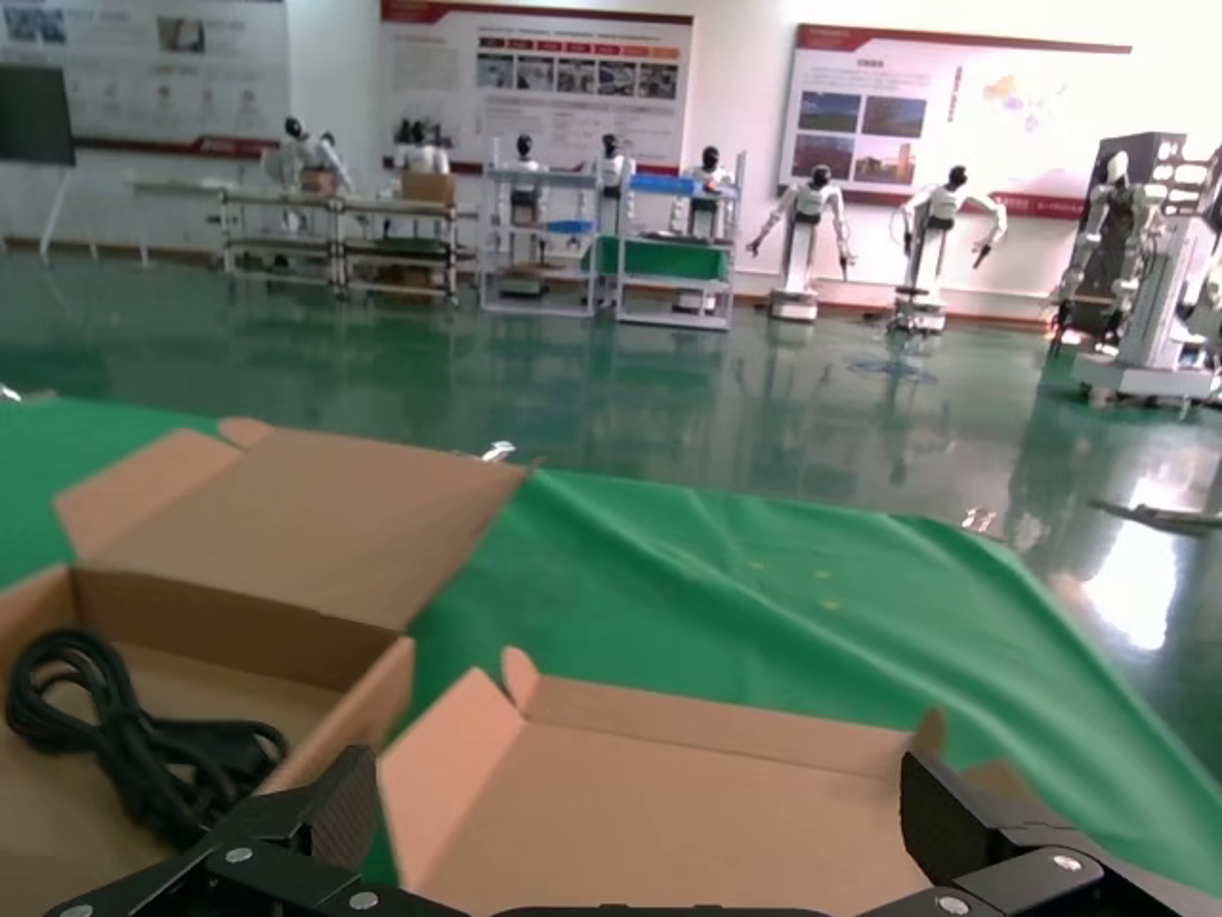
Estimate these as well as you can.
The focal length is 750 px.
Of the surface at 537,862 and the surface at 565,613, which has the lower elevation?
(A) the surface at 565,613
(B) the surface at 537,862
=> A
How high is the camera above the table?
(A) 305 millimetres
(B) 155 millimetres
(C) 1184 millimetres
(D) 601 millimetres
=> A
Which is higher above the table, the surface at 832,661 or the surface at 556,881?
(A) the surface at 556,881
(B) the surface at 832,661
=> A
